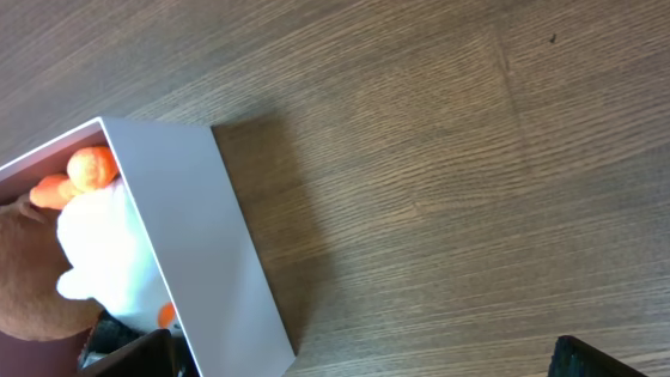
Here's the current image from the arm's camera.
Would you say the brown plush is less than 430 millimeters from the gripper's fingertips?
yes

